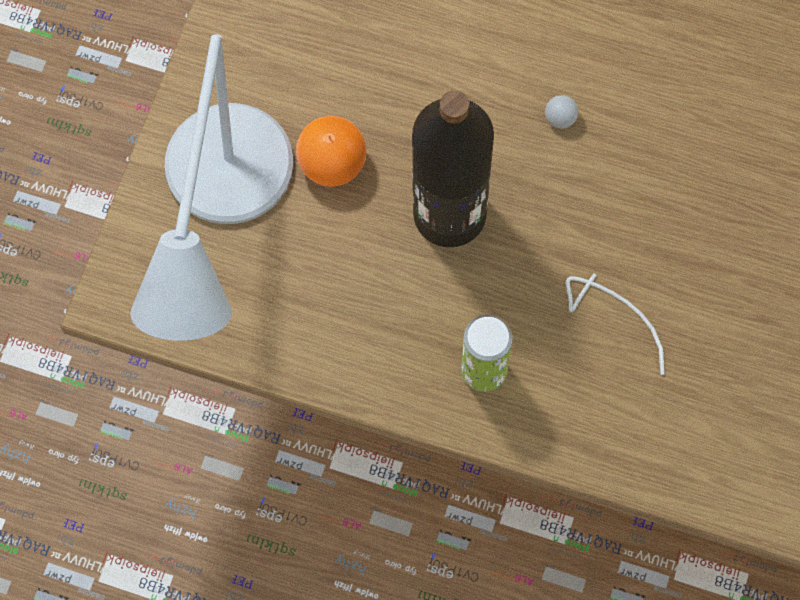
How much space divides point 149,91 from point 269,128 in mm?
812

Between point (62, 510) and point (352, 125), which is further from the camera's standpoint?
point (62, 510)

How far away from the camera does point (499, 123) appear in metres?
2.184

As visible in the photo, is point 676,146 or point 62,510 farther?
point 62,510

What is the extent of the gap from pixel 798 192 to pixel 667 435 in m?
0.344

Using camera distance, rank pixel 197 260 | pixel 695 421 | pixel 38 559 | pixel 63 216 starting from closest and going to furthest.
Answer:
pixel 197 260
pixel 695 421
pixel 38 559
pixel 63 216

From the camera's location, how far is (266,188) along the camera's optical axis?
2141mm

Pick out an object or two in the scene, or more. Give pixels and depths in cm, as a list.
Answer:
- bottle (451,169): 191.0 cm
- ball (561,111): 214.6 cm

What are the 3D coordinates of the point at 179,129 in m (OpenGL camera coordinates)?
(-0.266, 0.206, -2.167)

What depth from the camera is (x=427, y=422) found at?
2.066m

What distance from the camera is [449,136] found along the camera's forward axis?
6.168 ft

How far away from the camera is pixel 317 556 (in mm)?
2681

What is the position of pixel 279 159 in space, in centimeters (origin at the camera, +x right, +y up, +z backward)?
(-14.4, 16.8, -215.2)

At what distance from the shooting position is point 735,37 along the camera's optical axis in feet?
7.272

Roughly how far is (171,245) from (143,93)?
3.741 ft

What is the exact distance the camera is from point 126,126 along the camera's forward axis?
2907 millimetres

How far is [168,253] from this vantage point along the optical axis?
183.3 centimetres

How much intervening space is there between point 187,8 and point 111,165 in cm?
30.2
